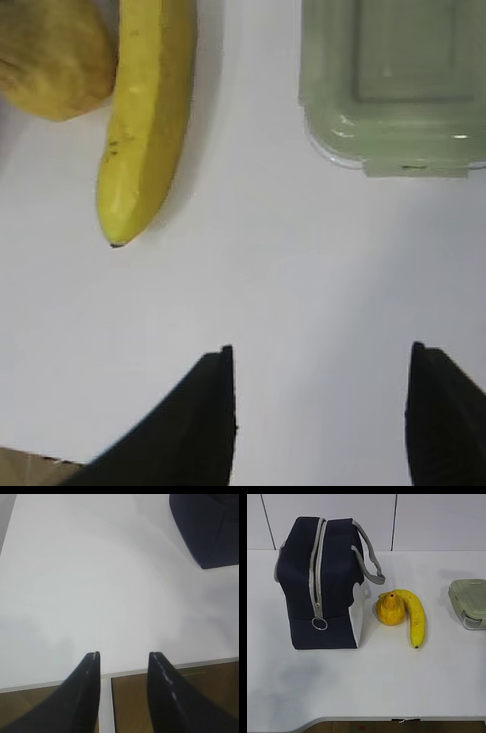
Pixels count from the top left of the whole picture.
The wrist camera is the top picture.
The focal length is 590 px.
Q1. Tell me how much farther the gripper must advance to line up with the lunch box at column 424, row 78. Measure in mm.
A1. About 156 mm along the axis.

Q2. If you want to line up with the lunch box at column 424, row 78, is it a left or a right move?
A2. Right, I think.

